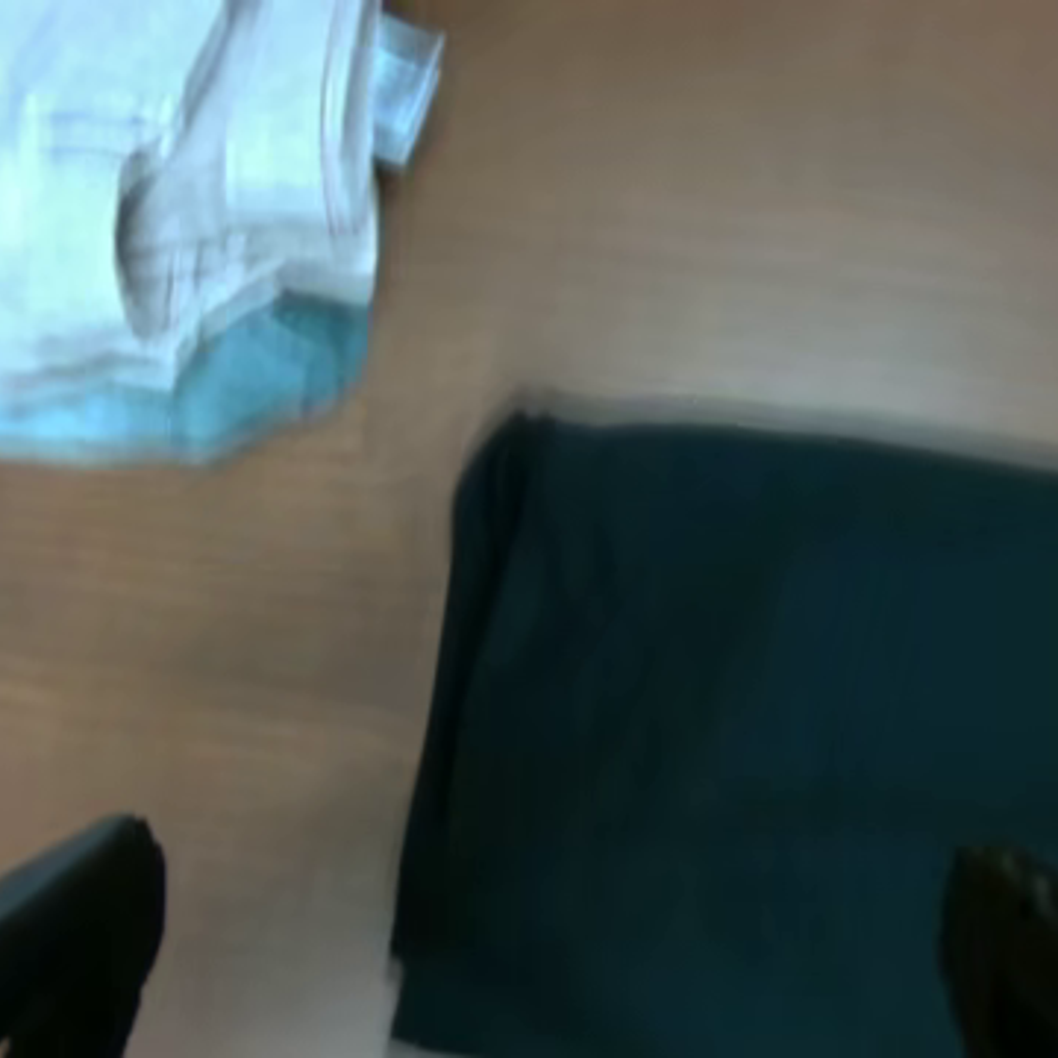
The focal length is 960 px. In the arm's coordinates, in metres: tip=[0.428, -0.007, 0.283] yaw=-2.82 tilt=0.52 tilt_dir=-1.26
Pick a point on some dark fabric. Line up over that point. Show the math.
Dark fabric: pixel (827, 659)
Going straight down, the gripper lands at: (550, 662)
Offset right in the picture ≈ 0.111 m
Offset up in the picture ≈ 0.002 m
Picture right, in the arm's axes = (cos(yaw), sin(yaw)) = (cos(-2.82), sin(-2.82)) = (-0.949, -0.316)
Picture up, in the arm's axes = (-sin(yaw), cos(yaw)) = (0.316, -0.949)
Move = offset right * picture right + offset up * picture up = 0.111 * (-0.949, -0.316) + 0.002 * (0.316, -0.949) = (-0.105, -0.037) m
New position = tip + move = (0.428, -0.007) + (-0.105, -0.037) = (0.323, -0.044) m
Distance to move = sqrt((-0.105)^2 + (-0.037)^2) = 0.111 m
Lined up already (within 0.02 m)? 0.111 >= 0.02, so no
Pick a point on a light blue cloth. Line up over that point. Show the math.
Light blue cloth: pixel (271, 371)
Going straight down, the gripper lands at: (550, 662)
Offset right in the picture ≈ -0.100 m
Offset up in the picture ≈ 0.105 m
Picture right, in the arm's axes = (cos(yaw), sin(yaw)) = (cos(-2.82), sin(-2.82)) = (-0.949, -0.316)
Picture up, in the arm's axes = (-sin(yaw), cos(yaw)) = (0.316, -0.949)
Move = offset right * picture right + offset up * picture up = -0.100 * (-0.949, -0.316) + 0.105 * (0.316, -0.949) = (0.128, -0.068) m
New position = tip + move = (0.428, -0.007) + (0.128, -0.068) = (0.556, -0.075) m
Distance to move = sqrt(0.128^2 + (-0.068)^2) = 0.145 m
Lined up already (within 0.02 m)? 0.145 >= 0.02, so no
